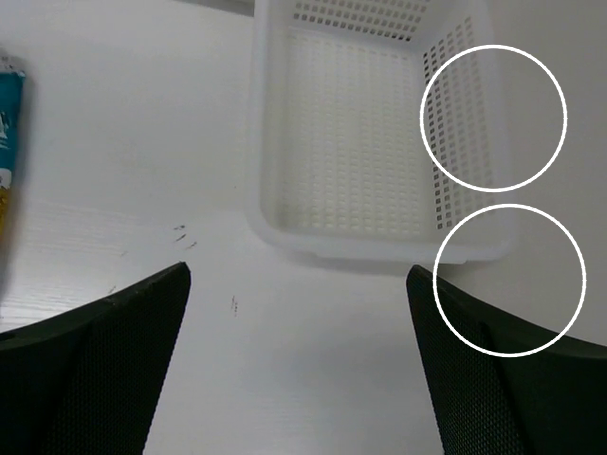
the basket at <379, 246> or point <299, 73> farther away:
Point <299, 73>.
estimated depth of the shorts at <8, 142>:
34.5 cm.
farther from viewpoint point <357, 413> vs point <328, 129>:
Point <328, 129>.
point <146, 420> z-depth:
11.2 cm.
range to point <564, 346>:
7.0 cm.
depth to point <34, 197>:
35.7 cm.
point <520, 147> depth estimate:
37.1 cm.
